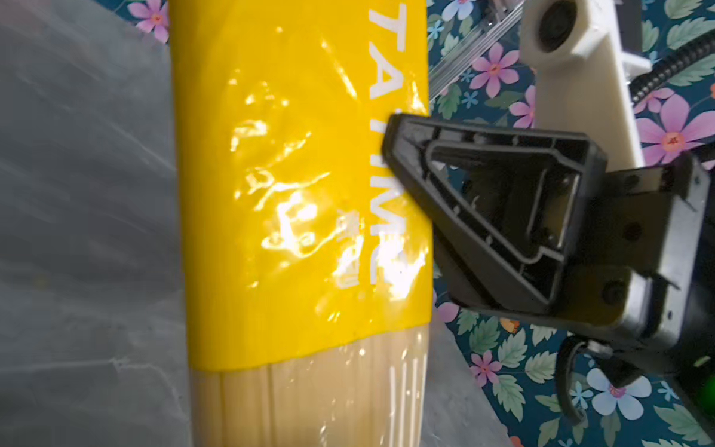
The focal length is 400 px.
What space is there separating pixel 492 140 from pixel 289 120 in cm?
7.7

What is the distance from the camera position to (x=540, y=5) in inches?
7.41

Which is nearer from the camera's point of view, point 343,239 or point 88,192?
point 343,239

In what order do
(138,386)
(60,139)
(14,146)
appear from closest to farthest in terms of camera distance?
(138,386)
(14,146)
(60,139)

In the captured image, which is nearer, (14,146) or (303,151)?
(303,151)

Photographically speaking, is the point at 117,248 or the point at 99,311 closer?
the point at 99,311

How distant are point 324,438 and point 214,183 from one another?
0.073 meters

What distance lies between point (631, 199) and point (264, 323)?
0.133m

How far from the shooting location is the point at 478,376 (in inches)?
28.62

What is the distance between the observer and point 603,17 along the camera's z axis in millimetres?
169

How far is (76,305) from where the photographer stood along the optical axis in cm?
23.2

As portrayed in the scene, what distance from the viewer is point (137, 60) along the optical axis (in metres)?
0.445

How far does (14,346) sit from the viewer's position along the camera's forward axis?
196mm

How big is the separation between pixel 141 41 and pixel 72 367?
1.256ft

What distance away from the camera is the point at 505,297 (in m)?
0.150

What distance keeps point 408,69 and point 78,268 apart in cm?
22.8

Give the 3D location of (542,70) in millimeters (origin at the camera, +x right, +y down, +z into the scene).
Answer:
(89, -67, 194)

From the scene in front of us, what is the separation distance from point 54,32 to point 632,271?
456mm

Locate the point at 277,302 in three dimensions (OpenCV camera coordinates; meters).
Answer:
(-0.021, 0.020, 0.107)

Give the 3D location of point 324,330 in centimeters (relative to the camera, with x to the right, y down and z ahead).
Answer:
(-1.0, 2.9, 11.5)

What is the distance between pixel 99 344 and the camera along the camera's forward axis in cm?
22.8

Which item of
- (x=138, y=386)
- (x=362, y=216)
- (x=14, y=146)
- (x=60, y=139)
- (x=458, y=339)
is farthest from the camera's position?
(x=458, y=339)

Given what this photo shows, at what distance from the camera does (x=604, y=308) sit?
4.93 inches
